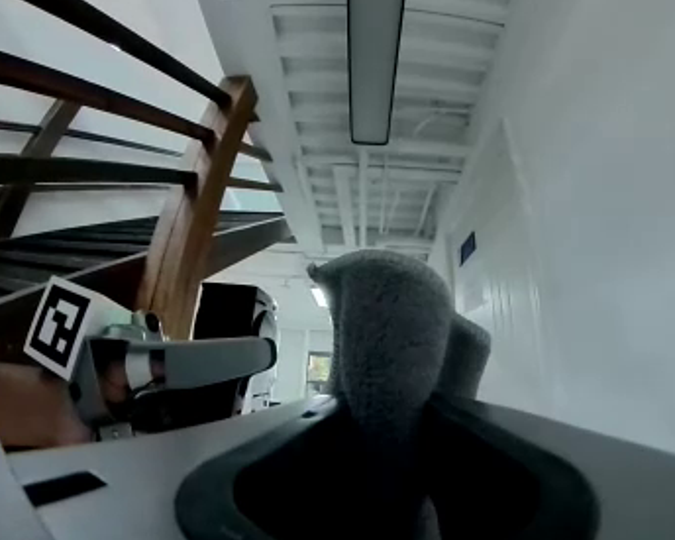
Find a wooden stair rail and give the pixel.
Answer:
column 197, row 207
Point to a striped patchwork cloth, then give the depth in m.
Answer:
I can't spot any striped patchwork cloth.
